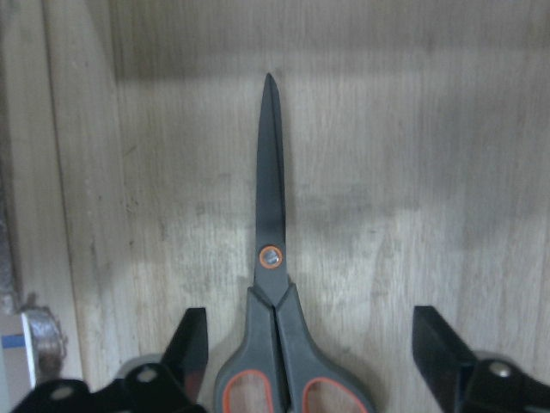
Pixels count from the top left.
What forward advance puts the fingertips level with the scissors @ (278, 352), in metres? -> 0.023 m
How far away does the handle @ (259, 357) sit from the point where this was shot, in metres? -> 0.182 m
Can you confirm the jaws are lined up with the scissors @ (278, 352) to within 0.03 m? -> yes
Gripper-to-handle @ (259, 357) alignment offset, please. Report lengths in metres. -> left by 0.021 m and down by 0.013 m
